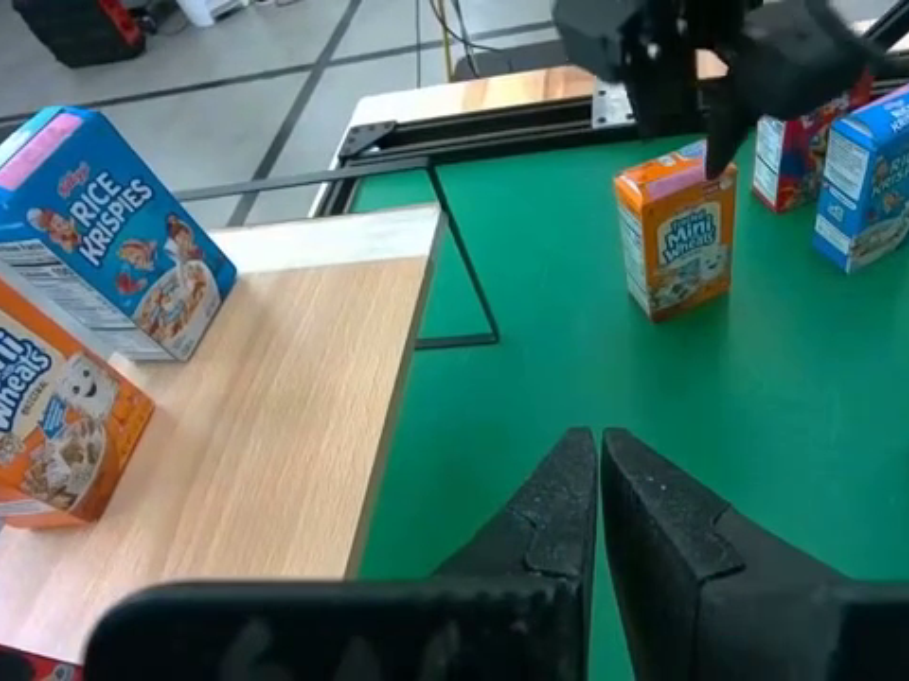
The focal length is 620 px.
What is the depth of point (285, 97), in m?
2.747
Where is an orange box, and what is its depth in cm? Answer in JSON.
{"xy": [36, 413], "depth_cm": 27.3}
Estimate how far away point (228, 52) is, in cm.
318.3
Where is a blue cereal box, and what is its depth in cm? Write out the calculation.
Position in the image: (63, 201)
Opposite edges: (50, 298), (155, 175)
Size in the image = √((155 - 50)² + (298 - 175)²) = 162 px
Actual size ≈ 8.3 cm
Distance from the camera = focal length × actual size / size in the image = 620 × 8.3 / 162 = 31.8 cm
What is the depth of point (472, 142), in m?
0.680
